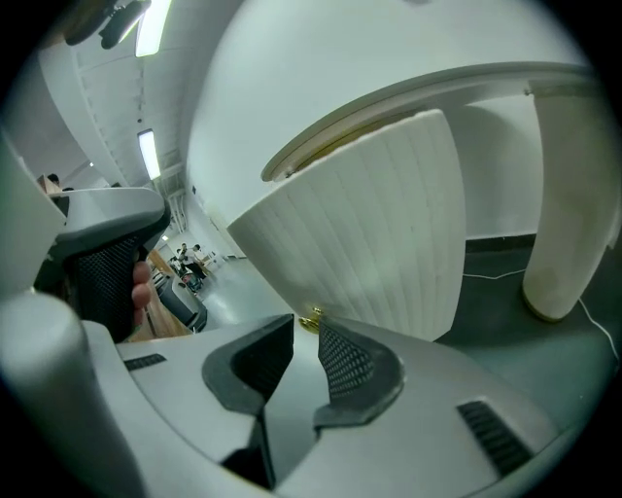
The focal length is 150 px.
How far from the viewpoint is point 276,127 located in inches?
32.43

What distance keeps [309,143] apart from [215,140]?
177.6cm

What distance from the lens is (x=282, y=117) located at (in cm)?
75.1

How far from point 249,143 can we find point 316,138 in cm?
122.2

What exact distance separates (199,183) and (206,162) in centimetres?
76.8

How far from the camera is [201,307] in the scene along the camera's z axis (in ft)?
4.73

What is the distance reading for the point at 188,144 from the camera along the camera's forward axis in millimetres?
1585

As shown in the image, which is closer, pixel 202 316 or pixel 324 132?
pixel 324 132

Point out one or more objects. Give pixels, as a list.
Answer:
- small brass knob [312, 318]

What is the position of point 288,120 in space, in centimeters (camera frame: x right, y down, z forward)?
(-13.9, -78.4, 74.6)

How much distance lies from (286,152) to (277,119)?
2.949 feet

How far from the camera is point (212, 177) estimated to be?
174.5 cm

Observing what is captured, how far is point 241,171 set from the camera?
1322 mm

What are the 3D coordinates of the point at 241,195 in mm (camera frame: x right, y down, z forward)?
(-816, -601, 1595)

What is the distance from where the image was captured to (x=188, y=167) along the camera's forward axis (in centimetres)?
206.1

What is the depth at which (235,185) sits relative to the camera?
1533 mm
